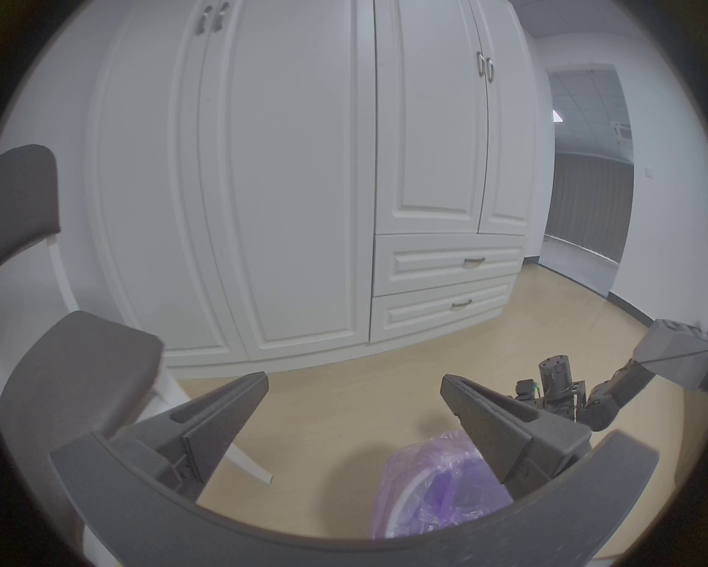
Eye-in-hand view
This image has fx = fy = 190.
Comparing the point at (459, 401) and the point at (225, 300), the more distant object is the point at (225, 300).
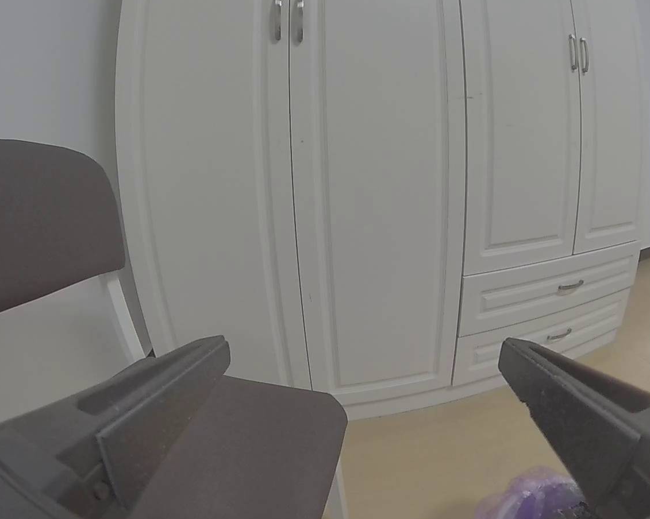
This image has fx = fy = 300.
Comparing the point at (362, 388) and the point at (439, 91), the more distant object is the point at (362, 388).
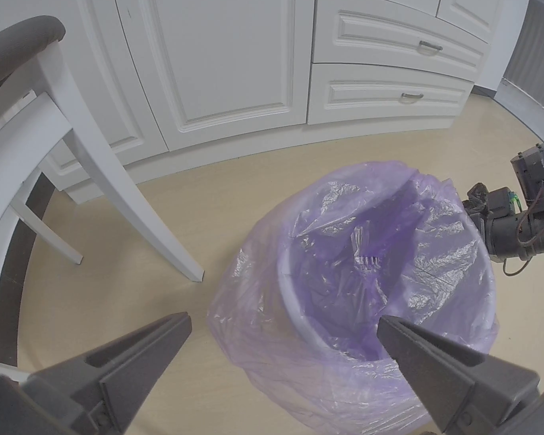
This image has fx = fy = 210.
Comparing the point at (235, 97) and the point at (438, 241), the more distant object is the point at (235, 97).
